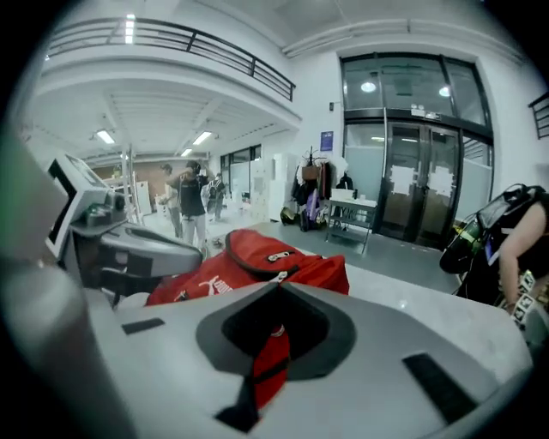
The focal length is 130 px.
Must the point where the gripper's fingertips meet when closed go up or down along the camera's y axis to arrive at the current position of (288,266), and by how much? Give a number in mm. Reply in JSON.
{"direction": "down", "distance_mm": 41}

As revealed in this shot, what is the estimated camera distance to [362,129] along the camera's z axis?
2254 millimetres

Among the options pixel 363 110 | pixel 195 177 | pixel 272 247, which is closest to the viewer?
pixel 272 247

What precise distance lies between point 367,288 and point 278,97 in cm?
315.3

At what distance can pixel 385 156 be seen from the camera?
2.058 meters

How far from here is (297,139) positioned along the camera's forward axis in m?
2.971

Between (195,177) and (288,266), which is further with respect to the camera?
(195,177)

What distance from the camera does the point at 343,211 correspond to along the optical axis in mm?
2612

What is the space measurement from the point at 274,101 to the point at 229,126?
1769 millimetres

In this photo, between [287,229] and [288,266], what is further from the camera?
[287,229]

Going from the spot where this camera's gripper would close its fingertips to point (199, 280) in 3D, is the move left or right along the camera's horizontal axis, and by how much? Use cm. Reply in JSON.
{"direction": "left", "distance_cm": 16.7}

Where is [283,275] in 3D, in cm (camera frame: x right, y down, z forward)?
(0.7, 9.9, 20.9)

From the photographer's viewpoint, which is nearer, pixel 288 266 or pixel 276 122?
pixel 288 266

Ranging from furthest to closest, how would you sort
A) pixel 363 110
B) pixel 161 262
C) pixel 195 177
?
pixel 363 110, pixel 195 177, pixel 161 262

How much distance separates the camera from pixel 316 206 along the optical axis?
8.450 ft

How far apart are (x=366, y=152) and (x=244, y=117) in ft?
9.915

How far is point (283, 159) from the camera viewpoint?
9.724ft

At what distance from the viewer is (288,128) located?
2877 mm

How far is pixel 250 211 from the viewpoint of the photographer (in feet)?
13.592

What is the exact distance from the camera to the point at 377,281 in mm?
339

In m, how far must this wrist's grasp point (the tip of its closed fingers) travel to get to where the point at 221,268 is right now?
0.218

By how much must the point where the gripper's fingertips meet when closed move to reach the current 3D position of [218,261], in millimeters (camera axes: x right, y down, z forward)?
(-145, 55, 190)

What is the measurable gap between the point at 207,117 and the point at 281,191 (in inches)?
93.02

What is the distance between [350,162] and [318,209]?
4.495ft

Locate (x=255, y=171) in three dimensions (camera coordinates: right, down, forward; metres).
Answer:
(-0.676, -1.298, 3.504)

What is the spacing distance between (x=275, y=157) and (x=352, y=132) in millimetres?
1936

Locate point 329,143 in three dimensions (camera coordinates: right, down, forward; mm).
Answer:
(1115, -1635, 2514)
